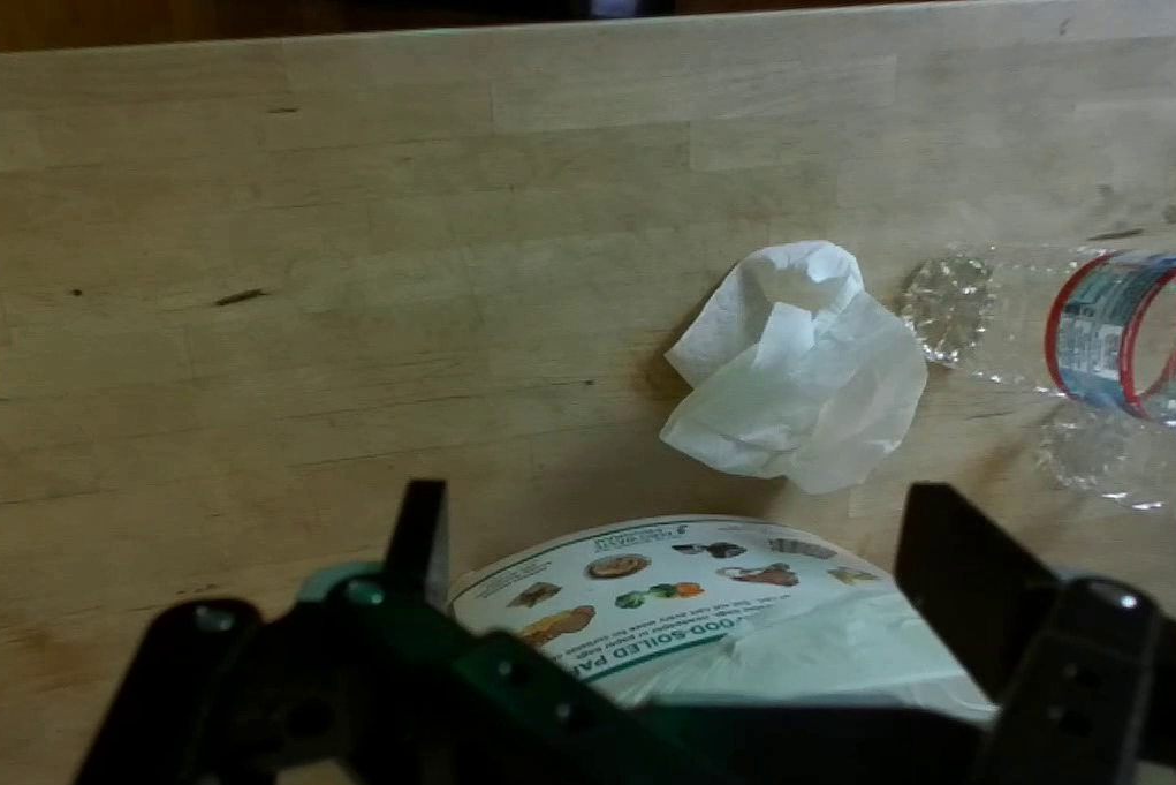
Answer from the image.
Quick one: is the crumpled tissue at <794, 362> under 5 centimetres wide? nope
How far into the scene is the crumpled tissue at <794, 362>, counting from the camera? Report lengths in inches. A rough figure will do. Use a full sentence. Looking through the camera, the crumpled tissue at <794, 362> is about 15 inches away.
